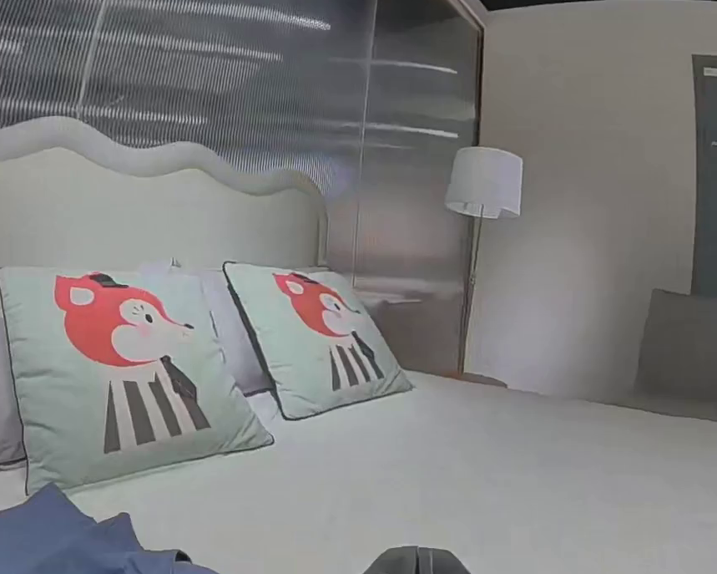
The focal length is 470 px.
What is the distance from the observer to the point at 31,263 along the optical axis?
0.915 metres

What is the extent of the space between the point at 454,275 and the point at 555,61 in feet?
5.129

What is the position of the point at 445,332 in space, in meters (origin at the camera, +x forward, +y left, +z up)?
(2.697, -0.500, -0.263)

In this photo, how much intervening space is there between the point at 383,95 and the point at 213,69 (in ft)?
3.204

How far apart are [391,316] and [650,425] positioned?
1.457 meters

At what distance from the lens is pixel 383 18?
2103 mm

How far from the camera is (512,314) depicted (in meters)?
2.769

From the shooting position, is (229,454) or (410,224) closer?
(229,454)

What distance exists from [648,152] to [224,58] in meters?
2.294

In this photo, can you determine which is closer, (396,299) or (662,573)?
(662,573)

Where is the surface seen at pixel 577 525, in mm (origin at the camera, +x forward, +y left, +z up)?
(505, -274, -301)

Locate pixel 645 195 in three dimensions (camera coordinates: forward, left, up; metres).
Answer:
(2.358, -1.614, 0.568)

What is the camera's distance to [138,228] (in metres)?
1.152

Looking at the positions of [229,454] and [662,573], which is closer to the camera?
[662,573]

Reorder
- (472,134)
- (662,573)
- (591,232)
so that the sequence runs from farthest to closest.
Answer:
(472,134), (591,232), (662,573)

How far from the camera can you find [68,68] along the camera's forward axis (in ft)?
3.302

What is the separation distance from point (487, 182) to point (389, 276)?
2.109 ft

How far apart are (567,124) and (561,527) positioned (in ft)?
8.903

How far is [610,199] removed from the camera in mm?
2476

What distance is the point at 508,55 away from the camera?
287.5cm

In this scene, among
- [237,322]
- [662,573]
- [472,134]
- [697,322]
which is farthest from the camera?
[472,134]

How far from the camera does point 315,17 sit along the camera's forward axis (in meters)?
1.737

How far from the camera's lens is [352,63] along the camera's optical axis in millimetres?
1949
